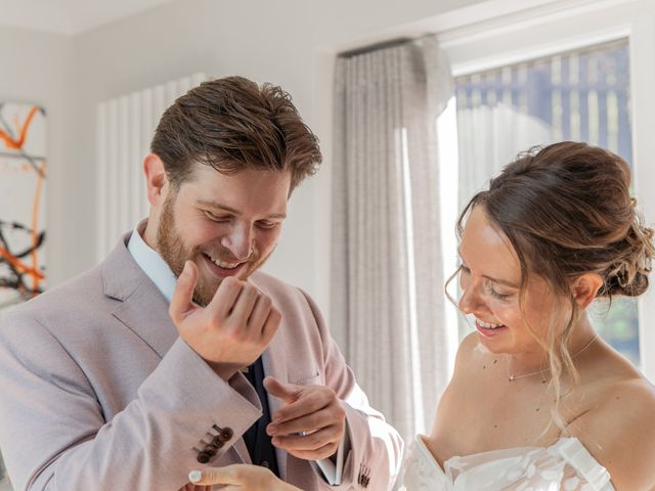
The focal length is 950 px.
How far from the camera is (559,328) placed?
5.59 ft

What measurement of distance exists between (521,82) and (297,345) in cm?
175

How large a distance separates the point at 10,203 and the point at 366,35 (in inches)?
78.3

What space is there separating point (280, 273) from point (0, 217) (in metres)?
1.48

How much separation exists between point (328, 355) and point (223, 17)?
2.34m

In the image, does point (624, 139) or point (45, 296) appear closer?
point (45, 296)

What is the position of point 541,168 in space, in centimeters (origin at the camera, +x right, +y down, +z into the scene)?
(39, -14, 173)

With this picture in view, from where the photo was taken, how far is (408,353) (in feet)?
11.7

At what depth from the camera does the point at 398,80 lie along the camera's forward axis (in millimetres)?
3561

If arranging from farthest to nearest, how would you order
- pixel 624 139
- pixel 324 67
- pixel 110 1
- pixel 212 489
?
pixel 110 1 > pixel 324 67 > pixel 624 139 > pixel 212 489

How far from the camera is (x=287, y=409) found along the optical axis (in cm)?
159

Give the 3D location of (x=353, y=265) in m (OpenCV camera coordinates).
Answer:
(0.10, 0.08, 3.70)

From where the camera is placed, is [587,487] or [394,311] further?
[394,311]

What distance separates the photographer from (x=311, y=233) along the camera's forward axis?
3713 millimetres

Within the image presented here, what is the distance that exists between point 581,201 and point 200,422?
76 cm

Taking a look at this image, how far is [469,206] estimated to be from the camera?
1.86 m

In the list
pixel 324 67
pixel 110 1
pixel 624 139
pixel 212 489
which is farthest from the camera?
pixel 110 1

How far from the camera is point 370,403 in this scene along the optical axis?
3.60 metres

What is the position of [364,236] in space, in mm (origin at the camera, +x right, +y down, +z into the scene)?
(144, -34, 3672)

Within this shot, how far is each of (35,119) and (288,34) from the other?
4.96 feet

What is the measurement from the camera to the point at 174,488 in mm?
1446

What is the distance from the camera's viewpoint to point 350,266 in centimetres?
370

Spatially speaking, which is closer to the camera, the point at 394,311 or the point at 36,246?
the point at 394,311
